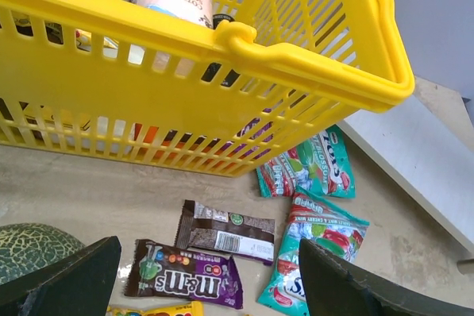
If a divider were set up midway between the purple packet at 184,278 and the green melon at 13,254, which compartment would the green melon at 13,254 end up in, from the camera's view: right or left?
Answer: left
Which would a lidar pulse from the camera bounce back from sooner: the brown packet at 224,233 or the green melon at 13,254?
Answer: the green melon
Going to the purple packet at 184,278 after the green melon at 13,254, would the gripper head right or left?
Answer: right
